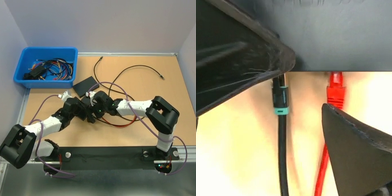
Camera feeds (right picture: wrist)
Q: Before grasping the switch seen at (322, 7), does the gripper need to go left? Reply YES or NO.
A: NO
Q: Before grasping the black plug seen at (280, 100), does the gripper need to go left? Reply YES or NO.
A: NO
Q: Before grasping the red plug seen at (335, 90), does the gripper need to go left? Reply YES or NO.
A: NO
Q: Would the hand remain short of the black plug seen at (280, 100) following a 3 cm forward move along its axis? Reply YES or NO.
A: NO
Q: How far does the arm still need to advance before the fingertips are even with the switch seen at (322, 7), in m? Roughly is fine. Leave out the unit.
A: 0.05
